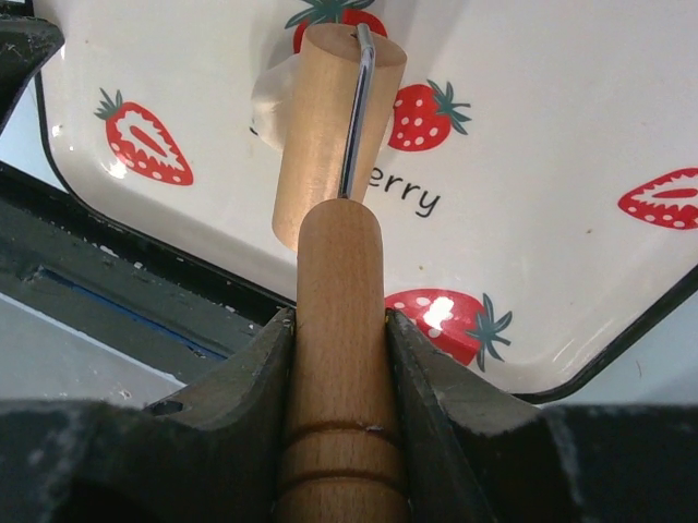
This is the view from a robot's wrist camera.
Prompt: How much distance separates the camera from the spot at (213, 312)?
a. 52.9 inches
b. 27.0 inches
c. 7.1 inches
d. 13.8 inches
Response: d.

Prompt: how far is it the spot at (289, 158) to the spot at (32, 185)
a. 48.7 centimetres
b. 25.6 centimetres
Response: b.

